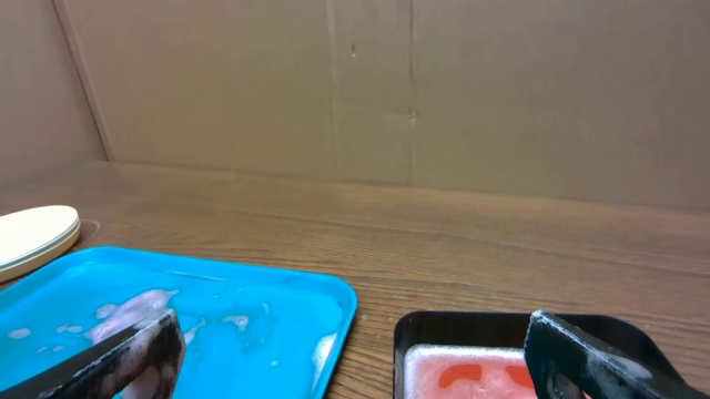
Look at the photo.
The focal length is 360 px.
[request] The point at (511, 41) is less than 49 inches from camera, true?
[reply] Yes
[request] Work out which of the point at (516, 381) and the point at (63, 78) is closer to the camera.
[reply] The point at (516, 381)
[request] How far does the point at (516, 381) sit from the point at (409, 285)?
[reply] About 5.8 inches
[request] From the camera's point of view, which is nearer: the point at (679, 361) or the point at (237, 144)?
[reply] The point at (679, 361)
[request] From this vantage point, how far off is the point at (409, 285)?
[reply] About 15.8 inches
